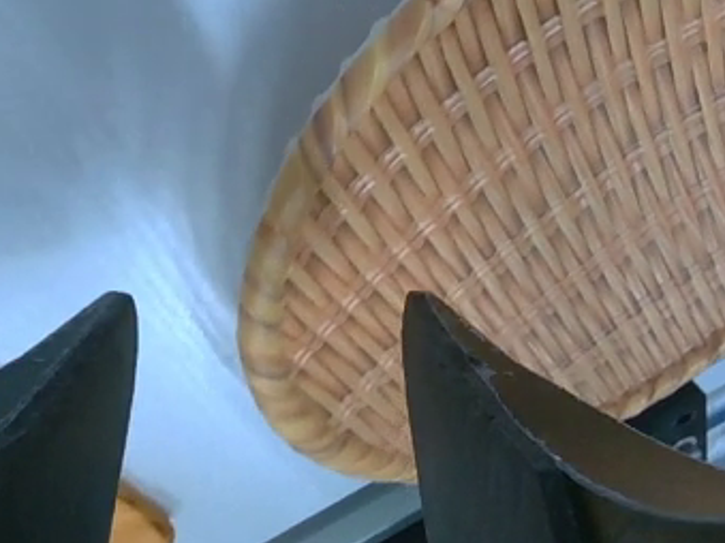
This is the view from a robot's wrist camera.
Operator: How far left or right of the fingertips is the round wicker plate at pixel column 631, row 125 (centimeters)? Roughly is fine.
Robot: right by 8 centimeters
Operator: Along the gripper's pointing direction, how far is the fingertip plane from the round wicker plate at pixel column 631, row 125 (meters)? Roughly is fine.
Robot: 0.05 meters
